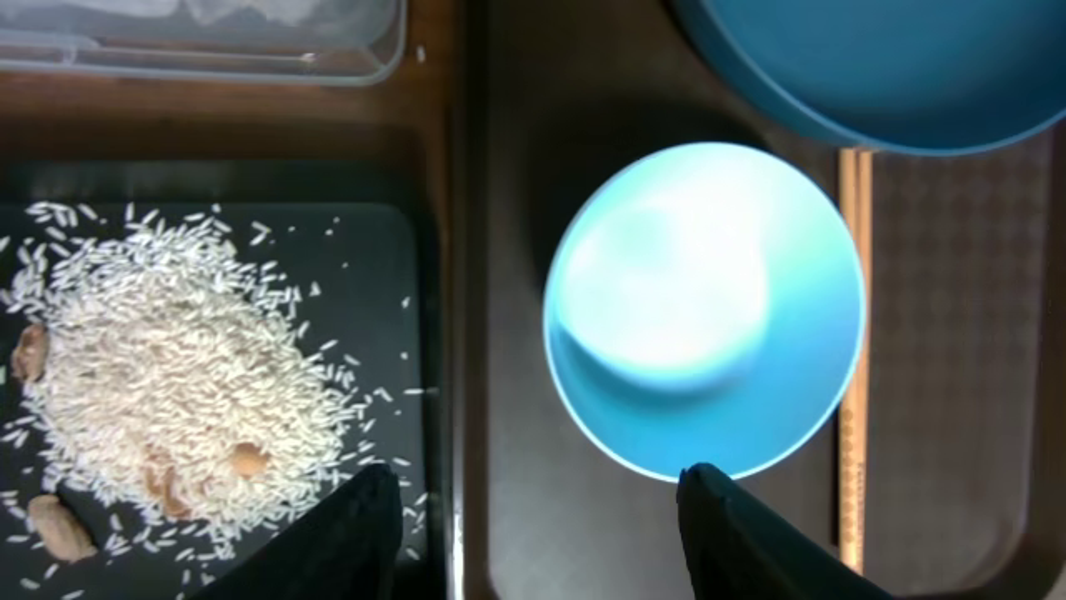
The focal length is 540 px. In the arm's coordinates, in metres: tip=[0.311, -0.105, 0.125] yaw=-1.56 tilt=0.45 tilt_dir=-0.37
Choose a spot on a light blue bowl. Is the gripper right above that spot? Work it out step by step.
Light blue bowl: at (705, 297)
Spot straight below the gripper: (480, 368)
Error right in the image ≈ 0.096 m
Error up in the image ≈ 0.030 m
Image right, in the arm's axes = (cos(yaw), sin(yaw)) = (cos(-1.56), sin(-1.56)) = (0.011, -1.000)
Image up, in the arm's axes = (-sin(yaw), cos(yaw)) = (1.000, 0.011)
Move = error right × image right + error up × image up = 0.096 × (0.011, -1.000) + 0.030 × (1.000, 0.011) = (0.031, -0.096) m
New position = tip + move = (0.311, -0.105) + (0.031, -0.096) = (0.342, -0.201) m
Length of the move = √(0.031² + (-0.096)²) = 0.101 m
Lined up (within 0.02 m)? 0.101 ≥ 0.02, so no
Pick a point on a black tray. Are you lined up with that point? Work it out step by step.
Black tray: at (302, 194)
Spot straight below the gripper: (480, 368)
Error right in the image ≈ -0.068 m
Error up in the image ≈ 0.070 m
Image right, in the arm's axes = (cos(yaw), sin(yaw)) = (cos(-1.56), sin(-1.56)) = (0.011, -1.000)
Image up, in the arm's axes = (-sin(yaw), cos(yaw)) = (1.000, 0.011)
Move = error right × image right + error up × image up = -0.068 × (0.011, -1.000) + 0.070 × (1.000, 0.011) = (0.069, 0.069) m
New position = tip + move = (0.311, -0.105) + (0.069, 0.069) = (0.380, -0.036) m
Length of the move = √(0.069² + 0.069²) = 0.098 m
Lined up (within 0.02 m)? 0.098 ≥ 0.02, so no
